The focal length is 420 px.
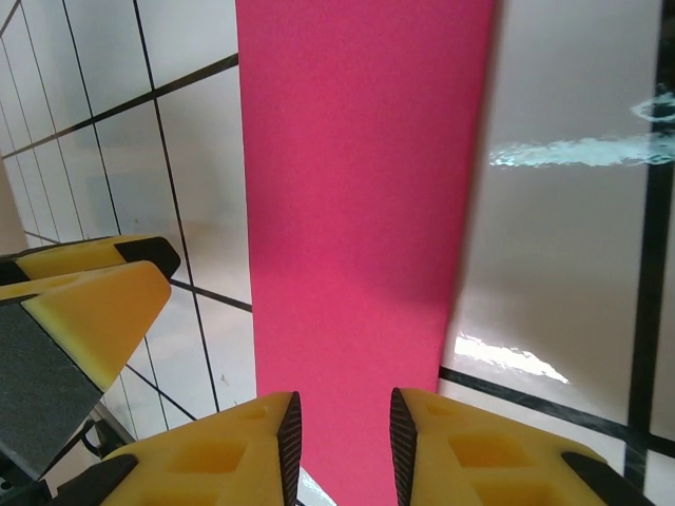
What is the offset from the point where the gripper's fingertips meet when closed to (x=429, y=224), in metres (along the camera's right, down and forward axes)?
(0.022, -0.043, 0.017)

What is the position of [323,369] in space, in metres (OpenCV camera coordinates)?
(-0.005, 0.043, 0.161)

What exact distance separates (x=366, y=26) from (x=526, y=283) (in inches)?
3.00

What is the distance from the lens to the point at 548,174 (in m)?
0.086

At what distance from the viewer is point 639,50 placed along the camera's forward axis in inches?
2.80

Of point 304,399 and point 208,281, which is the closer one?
point 304,399

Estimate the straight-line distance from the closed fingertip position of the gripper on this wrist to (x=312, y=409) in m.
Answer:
0.087

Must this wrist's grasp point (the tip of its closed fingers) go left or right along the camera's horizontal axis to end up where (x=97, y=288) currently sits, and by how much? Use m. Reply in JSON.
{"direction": "left", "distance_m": 0.076}

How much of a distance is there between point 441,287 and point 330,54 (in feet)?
0.239

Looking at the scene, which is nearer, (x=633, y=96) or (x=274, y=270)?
(x=633, y=96)

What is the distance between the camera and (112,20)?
212mm

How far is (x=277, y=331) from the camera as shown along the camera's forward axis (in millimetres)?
177

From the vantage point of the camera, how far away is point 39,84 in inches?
13.21

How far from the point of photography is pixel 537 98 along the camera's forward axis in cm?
8.4

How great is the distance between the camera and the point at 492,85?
9.0 cm

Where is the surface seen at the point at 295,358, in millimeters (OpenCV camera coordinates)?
(-17, 42, 172)

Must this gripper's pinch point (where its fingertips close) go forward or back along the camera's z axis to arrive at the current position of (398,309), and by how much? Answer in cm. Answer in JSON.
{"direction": "forward", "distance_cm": 3.2}

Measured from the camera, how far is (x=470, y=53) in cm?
9.1

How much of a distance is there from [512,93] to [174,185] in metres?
0.171

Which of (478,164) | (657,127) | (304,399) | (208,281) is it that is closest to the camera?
(657,127)

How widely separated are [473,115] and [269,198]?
3.34 inches

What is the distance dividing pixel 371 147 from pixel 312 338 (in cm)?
7.8

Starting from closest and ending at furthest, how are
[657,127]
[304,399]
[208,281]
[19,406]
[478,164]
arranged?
[657,127]
[478,164]
[19,406]
[304,399]
[208,281]

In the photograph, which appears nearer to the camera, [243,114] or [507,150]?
[507,150]

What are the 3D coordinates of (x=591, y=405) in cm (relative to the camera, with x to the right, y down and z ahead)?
(5.7, 3.3, 9.2)

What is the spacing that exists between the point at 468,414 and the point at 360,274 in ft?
0.213

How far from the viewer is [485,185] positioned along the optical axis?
9.7 centimetres
